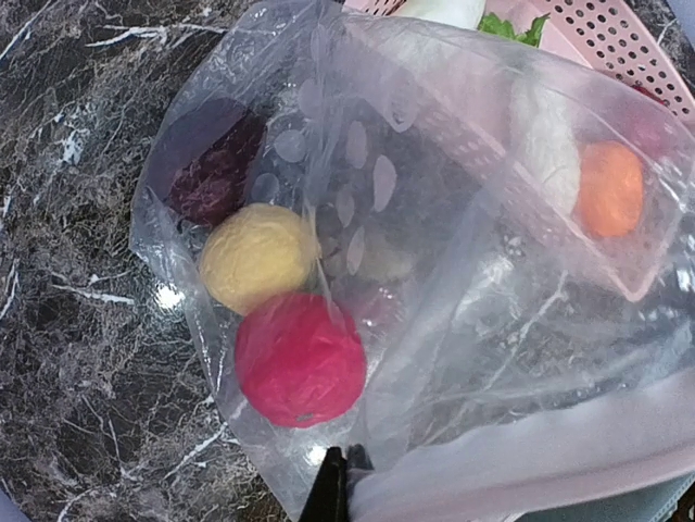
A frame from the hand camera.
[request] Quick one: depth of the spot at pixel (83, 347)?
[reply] around 0.268 meters
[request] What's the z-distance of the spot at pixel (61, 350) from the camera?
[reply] around 0.266 meters
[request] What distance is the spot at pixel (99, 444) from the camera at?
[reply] around 0.280 meters
